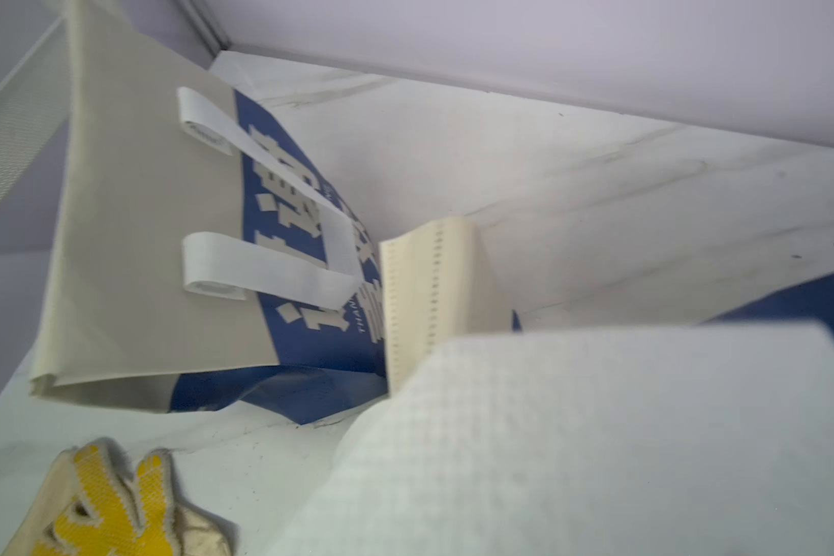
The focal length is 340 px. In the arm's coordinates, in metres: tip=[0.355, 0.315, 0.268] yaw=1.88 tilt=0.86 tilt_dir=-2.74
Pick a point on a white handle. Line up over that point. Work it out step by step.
White handle: pixel (225, 265)
Where the gripper would land: (471, 463)
Offset right in the picture ~ -0.111 m
Offset up in the picture ~ 0.087 m
Picture right, in the arm's axes = (cos(yaw), sin(yaw)) = (cos(1.88), sin(1.88)) = (-0.304, 0.953)
Picture up, in the arm's axes = (-sin(yaw), cos(yaw)) = (-0.953, -0.304)
Move = offset right * picture right + offset up * picture up = -0.111 * (-0.304, 0.953) + 0.087 * (-0.953, -0.304) = (-0.049, -0.132) m
New position = tip + move = (0.355, 0.315) + (-0.049, -0.132) = (0.306, 0.183) m
Length of the move = sqrt((-0.049)**2 + (-0.132)**2) = 0.141 m
Already lined up (within 0.02 m)? 0.141 >= 0.02, so no
